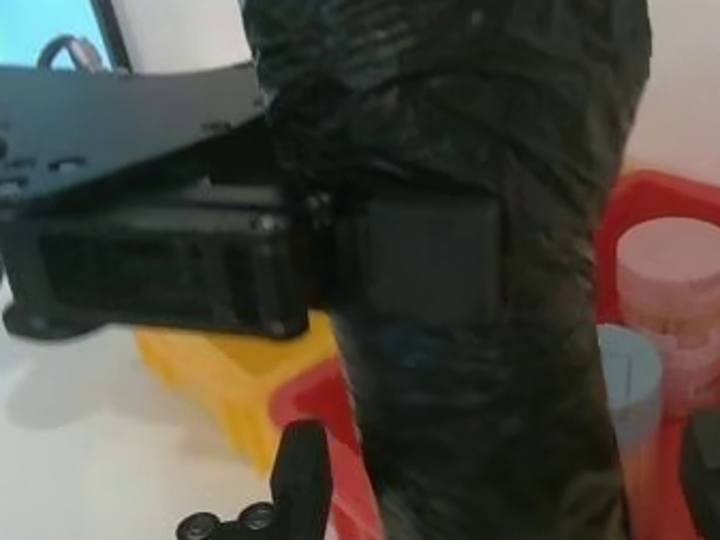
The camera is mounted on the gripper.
What is the true 3D distance from the spot at pixel (x=684, y=199) to the spot at pixel (x=671, y=86)?
A. 4 in
B. 1 in
C. 2 in
-> C
The spot at pixel (x=669, y=436) is how far from the spot at pixel (x=381, y=395)?
A. 10 in
B. 17 in
-> A
What's the distance to the spot at pixel (x=669, y=436) from the camera position?
A. 14 in
B. 9 in
C. 34 in
D. 22 in
-> A
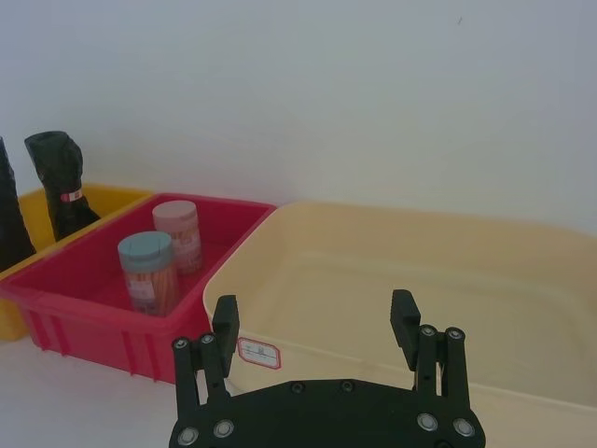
What is the true 3D distance from the spot at pixel (x=518, y=171) to the spot at pixel (x=480, y=92)?
A. 7 in
B. 28 in
C. 14 in
D. 4 in
-> D
The spot at pixel (x=140, y=82) is how far from the spot at pixel (x=233, y=97)?
A. 9 in
B. 3 in
C. 5 in
-> C
What's the distance to the spot at pixel (x=140, y=82) from the camera position?
A. 31 in
B. 11 in
C. 18 in
D. 52 in
-> C
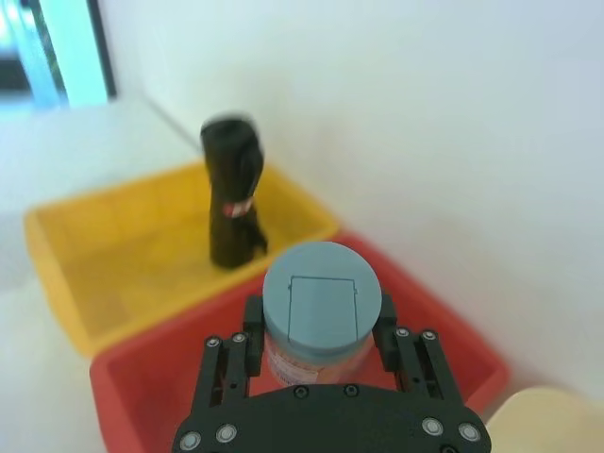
What is the true 3D distance from the spot at pixel (x=478, y=119) to the spot at pixel (x=528, y=34)?
A. 1 in
B. 2 in
-> B
The spot at pixel (x=502, y=171) is how far from the spot at pixel (x=361, y=153)?
A. 5 in
B. 8 in
-> A
What's the distance to the spot at pixel (x=528, y=34) from the camera position?
A. 4 in
B. 17 in
C. 35 in
D. 8 in
-> D
